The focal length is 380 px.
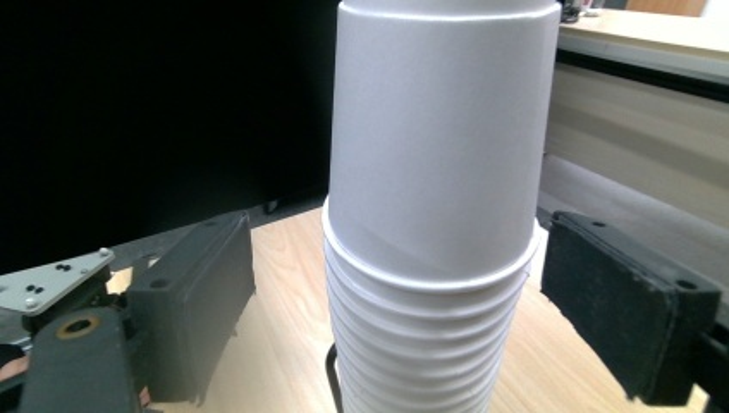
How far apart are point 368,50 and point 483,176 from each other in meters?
0.049

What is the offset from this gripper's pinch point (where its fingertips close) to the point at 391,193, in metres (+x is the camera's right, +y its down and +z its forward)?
(0.000, -0.010, 0.003)

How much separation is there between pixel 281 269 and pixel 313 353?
138 mm

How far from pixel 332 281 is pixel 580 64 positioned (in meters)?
1.154

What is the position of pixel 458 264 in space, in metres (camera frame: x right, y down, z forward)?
(0.031, 0.019, 0.121)

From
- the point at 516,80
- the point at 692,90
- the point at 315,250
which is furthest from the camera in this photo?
the point at 692,90

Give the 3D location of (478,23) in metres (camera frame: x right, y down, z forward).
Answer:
(0.028, -0.045, 0.091)

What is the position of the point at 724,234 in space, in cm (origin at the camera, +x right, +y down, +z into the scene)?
(140.7, 11.2, 144.9)

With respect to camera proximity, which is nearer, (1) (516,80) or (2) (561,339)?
(1) (516,80)

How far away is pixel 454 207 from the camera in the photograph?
0.113 meters

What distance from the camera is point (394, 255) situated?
4.88 inches

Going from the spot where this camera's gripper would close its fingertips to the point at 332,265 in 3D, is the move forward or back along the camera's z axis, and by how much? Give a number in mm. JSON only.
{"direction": "forward", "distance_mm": 35}

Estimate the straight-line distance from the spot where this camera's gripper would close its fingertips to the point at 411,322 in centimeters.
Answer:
4.2

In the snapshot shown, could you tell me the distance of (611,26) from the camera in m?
1.383

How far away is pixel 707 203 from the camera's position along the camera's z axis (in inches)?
46.45

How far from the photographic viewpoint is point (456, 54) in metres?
0.095

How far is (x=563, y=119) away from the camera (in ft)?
5.008

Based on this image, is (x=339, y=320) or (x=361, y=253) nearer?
(x=361, y=253)

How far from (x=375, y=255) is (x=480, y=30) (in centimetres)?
7.4

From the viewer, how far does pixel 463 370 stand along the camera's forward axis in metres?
0.149

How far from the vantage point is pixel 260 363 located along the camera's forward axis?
0.378 meters

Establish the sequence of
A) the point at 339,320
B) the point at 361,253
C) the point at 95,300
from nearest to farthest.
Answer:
1. the point at 361,253
2. the point at 339,320
3. the point at 95,300

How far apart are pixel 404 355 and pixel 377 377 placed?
23 mm

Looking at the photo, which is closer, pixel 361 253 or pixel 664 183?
pixel 361 253

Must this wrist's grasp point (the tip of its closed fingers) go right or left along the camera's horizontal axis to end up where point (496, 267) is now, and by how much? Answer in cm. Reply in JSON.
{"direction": "right", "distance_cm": 3.6}

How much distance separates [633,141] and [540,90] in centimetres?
152.9

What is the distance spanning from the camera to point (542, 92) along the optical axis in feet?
0.361
